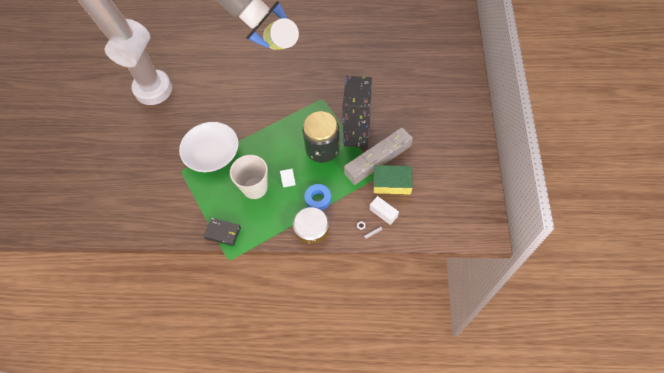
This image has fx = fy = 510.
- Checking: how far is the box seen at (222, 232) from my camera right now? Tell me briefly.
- 1.21 m.
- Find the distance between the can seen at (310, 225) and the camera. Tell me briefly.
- Around 1.19 m.
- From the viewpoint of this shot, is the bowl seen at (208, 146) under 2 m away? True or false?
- true
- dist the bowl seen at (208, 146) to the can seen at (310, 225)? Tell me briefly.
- About 0.37 m apart.
